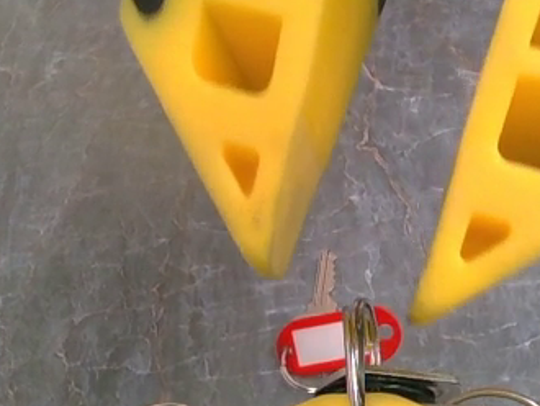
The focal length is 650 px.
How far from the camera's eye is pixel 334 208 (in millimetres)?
304

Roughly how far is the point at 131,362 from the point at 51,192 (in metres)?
0.106

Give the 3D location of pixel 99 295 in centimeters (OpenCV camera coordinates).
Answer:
(-7.2, 3.9, 28.7)

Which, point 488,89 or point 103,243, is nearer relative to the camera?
point 488,89

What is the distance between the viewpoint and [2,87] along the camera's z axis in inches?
15.11

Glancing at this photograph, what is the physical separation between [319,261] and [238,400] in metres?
0.070

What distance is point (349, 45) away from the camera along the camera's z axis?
3.94 inches

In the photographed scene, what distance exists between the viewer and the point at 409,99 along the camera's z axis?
1.137ft

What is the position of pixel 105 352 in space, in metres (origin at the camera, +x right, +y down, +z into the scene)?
(-0.065, 0.060, 0.269)

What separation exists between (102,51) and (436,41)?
0.657 feet

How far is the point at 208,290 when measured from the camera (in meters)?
0.283

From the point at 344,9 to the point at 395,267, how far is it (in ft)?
0.666

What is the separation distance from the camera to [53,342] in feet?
0.901

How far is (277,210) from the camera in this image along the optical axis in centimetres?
8.2

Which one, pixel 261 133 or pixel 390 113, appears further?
pixel 390 113

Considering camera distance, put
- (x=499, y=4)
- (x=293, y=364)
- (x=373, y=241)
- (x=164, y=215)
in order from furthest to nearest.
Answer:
(x=499, y=4) > (x=164, y=215) > (x=373, y=241) > (x=293, y=364)

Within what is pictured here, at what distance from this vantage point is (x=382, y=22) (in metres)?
0.392
